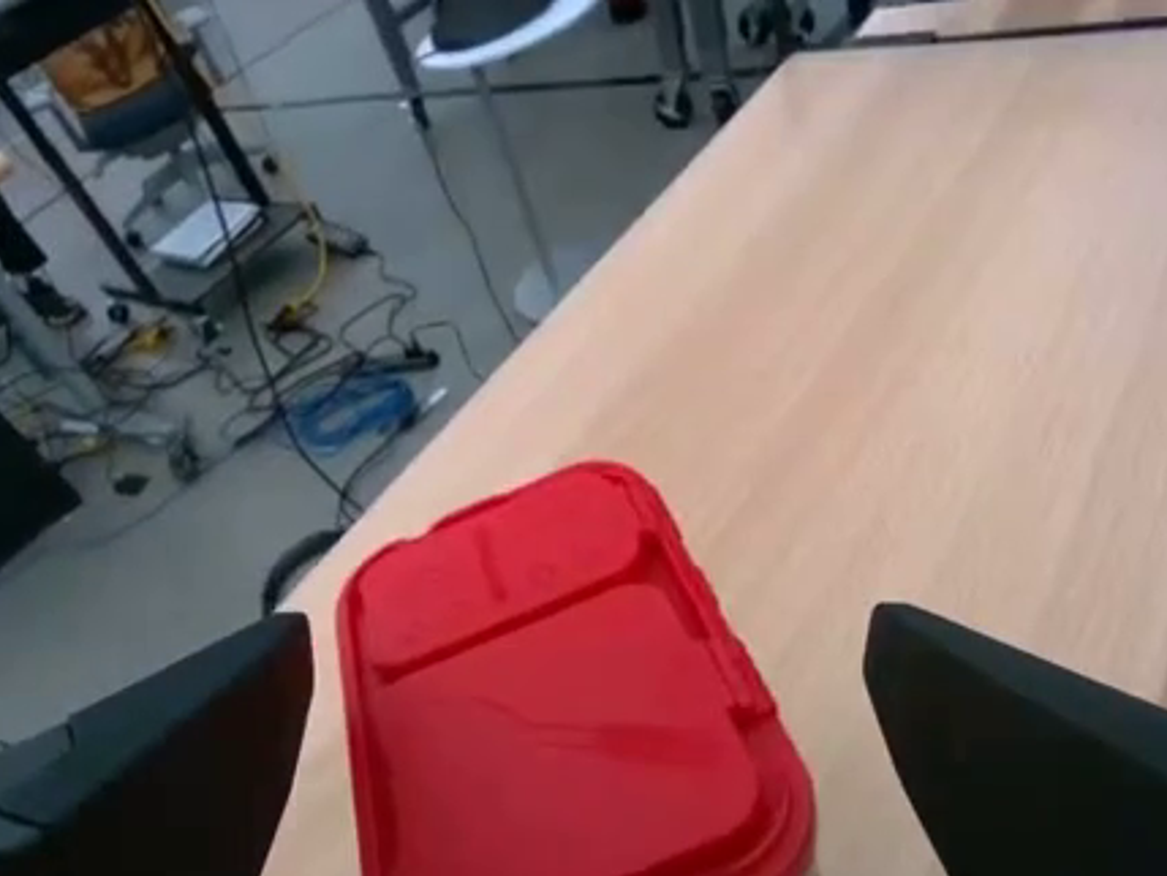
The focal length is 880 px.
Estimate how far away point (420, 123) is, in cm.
348.4
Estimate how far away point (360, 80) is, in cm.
389.7
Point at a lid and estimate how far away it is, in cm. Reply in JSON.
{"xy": [583, 793], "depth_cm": 9.0}
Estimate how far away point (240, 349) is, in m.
2.67
